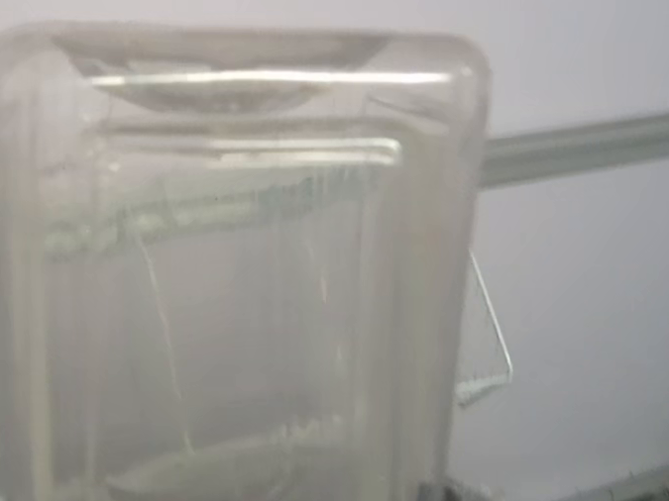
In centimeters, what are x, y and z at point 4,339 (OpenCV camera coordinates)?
(-4.4, 1.1, 8.4)

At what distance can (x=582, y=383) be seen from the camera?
31.45 inches

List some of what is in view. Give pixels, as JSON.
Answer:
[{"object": "clear bottle", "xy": [231, 288]}]

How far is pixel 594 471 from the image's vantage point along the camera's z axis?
0.863 m

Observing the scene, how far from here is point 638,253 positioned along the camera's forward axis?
0.753m

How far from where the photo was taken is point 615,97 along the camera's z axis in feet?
2.155

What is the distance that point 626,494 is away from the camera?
2.832ft

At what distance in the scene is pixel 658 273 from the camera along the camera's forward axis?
0.777 meters

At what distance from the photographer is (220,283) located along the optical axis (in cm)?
8.4

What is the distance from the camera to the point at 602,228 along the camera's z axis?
2.347 feet

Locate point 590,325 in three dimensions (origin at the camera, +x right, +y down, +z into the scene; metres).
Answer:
(0.253, 0.065, 0.765)
